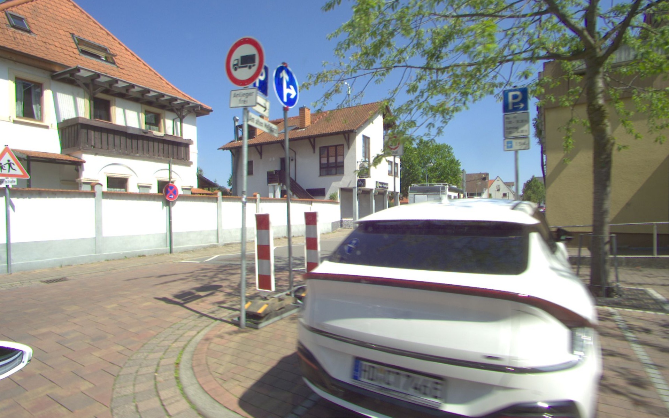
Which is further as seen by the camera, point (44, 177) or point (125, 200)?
point (44, 177)

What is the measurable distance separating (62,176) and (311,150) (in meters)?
16.9

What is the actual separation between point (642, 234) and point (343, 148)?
1915cm

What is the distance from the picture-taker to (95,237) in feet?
33.3

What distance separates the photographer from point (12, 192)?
1171 centimetres

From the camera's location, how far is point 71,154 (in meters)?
12.7

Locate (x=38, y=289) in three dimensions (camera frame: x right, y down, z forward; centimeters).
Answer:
(-594, 143, 685)

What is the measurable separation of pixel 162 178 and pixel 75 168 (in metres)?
3.04

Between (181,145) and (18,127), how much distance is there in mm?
5463

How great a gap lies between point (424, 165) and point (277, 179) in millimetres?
35137

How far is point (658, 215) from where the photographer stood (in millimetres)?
9499

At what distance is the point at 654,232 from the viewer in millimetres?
9526

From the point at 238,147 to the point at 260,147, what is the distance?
193 cm

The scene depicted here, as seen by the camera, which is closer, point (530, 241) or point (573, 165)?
point (530, 241)

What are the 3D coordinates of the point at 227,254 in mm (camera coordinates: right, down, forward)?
(-3801, 1337, 12127)

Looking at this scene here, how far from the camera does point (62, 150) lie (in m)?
12.9

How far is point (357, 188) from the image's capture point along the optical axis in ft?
82.9

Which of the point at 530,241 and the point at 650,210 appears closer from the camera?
the point at 530,241

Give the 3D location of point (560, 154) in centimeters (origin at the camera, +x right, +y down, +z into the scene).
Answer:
(702, -182, 1065)

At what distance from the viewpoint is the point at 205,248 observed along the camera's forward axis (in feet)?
44.2

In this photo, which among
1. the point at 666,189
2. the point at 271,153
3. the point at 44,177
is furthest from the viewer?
the point at 271,153

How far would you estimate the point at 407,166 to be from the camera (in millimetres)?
54871

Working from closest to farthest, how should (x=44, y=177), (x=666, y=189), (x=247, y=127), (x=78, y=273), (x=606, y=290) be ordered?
(x=247, y=127)
(x=606, y=290)
(x=78, y=273)
(x=666, y=189)
(x=44, y=177)
